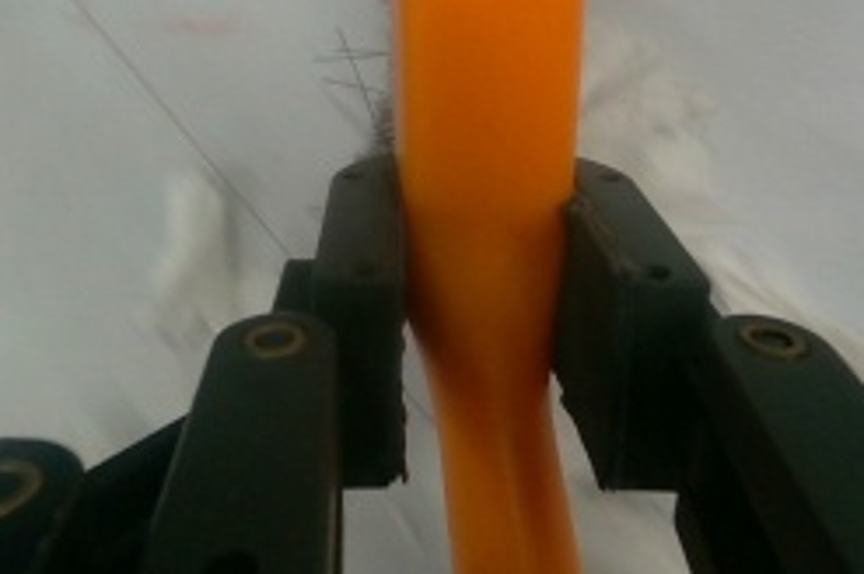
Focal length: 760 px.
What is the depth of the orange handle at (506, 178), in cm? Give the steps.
Actual size ≈ 2.1 cm
Opposite edges: (400, 178), (571, 178)
Size in pixels = 571 - 400 = 171 px
Depth = focal length · actual size / size in pixels = 760 · 2.1 / 171 = 9.3 cm
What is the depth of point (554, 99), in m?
0.09
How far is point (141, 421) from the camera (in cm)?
16.7
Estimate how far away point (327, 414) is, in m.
0.06
